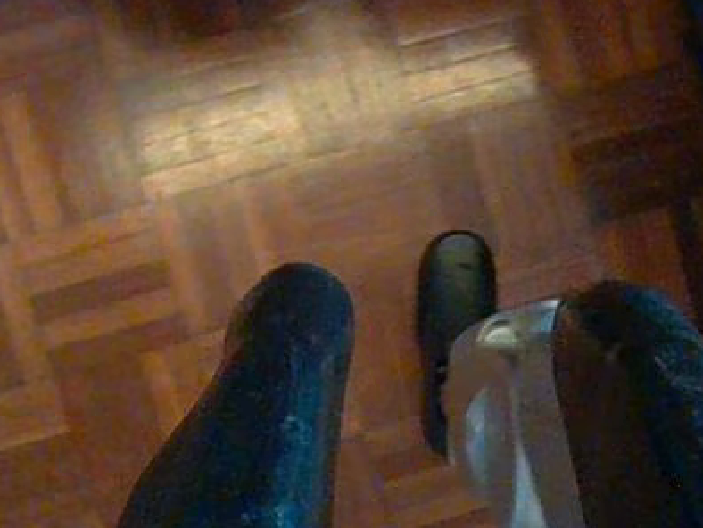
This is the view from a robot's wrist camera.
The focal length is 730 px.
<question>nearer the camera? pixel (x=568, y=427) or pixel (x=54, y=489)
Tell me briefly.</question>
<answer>Should be pixel (x=568, y=427).</answer>
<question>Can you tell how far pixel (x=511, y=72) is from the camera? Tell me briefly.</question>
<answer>Roughly 63.2 cm.</answer>
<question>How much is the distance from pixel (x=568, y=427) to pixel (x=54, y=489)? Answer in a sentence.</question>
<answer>I get 66.3 cm.</answer>
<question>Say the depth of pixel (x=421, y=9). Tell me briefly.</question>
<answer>63.2 cm or so.</answer>
